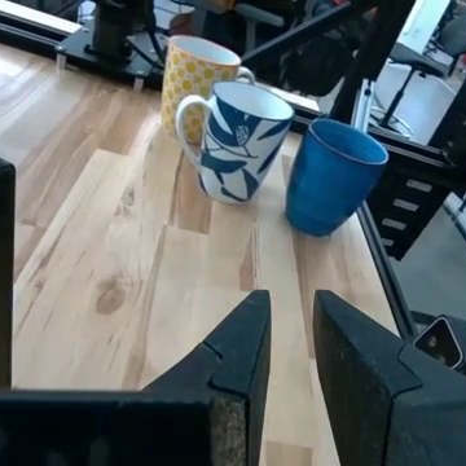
For the blue mug @ (x=341, y=159) versus the tan mug @ (x=202, y=64) in the camera frame, the vertical direction is down.
Which way the blue mug @ (x=341, y=159) moves to reach the leaf-patterned white mug @ (x=249, y=118), left or right in the image: left.
If the tan mug @ (x=202, y=64) were picked up and set down at the blue mug @ (x=341, y=159), it would have traveled across the image to the right.
Since the blue mug @ (x=341, y=159) won't move, the handle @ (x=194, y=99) must go to the right in the image to meet it.
